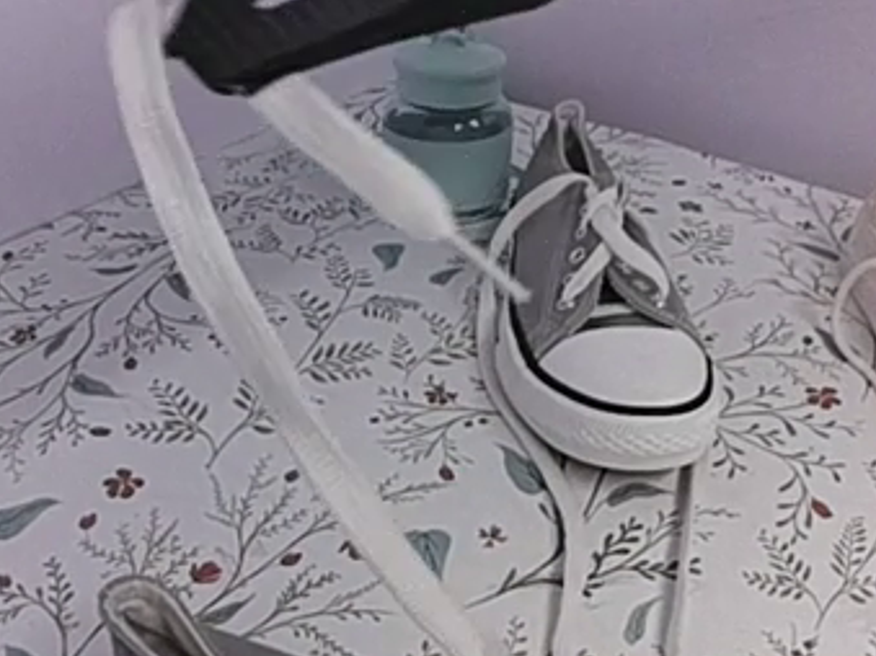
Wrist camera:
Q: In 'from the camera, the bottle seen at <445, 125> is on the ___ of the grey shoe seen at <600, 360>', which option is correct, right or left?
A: Left
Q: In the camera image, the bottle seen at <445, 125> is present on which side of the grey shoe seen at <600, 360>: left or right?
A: Left
